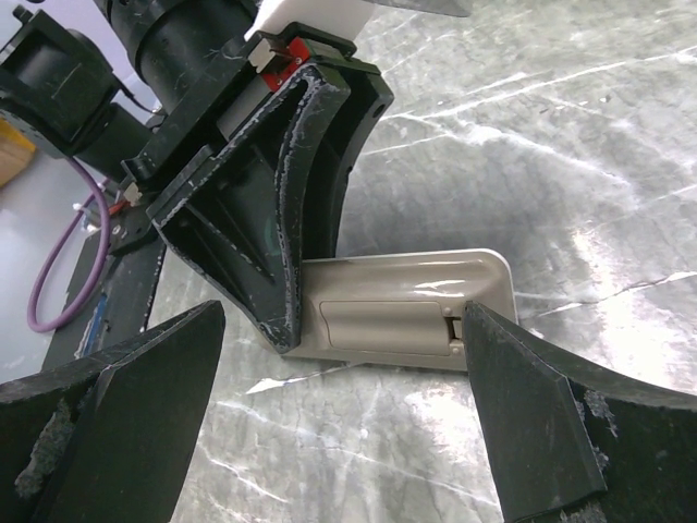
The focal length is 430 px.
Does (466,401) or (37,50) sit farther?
(37,50)

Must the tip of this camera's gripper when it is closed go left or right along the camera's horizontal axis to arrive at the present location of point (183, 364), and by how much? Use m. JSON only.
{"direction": "left", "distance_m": 0.042}

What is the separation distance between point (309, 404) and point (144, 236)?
238 millimetres

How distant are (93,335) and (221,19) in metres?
0.28

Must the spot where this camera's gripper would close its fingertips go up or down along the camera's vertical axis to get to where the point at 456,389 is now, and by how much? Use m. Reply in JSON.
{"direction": "down", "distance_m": 0.036}

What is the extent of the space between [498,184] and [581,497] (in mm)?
171

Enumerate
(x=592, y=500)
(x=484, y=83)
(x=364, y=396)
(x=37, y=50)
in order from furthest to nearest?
1. (x=37, y=50)
2. (x=484, y=83)
3. (x=364, y=396)
4. (x=592, y=500)

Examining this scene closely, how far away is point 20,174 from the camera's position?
2.269ft

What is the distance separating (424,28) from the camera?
32.3cm

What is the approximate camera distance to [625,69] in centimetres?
21.4

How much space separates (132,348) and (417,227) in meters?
0.16

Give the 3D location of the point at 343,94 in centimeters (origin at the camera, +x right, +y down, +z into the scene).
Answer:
(-0.4, -5.7, 14.8)

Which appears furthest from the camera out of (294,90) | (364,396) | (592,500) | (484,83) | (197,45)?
(484,83)

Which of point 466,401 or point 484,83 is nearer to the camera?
point 466,401

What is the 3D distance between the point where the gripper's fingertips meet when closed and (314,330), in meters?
0.05

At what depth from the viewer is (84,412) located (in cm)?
7.6

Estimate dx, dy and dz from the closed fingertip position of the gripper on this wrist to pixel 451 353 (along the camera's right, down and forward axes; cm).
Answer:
(4.2, 1.8, 1.5)

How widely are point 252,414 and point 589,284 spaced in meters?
0.17

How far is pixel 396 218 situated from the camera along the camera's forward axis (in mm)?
242

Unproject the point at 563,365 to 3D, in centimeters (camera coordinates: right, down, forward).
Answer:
(4.3, 2.2, 8.8)

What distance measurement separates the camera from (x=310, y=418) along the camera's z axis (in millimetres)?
207

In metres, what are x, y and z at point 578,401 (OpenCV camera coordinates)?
(0.037, 0.023, 0.070)

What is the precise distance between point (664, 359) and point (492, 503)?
3.11 inches

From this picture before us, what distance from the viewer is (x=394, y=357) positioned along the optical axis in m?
0.18

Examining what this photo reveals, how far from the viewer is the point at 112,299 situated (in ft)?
1.17

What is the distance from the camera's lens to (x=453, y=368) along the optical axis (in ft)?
0.56
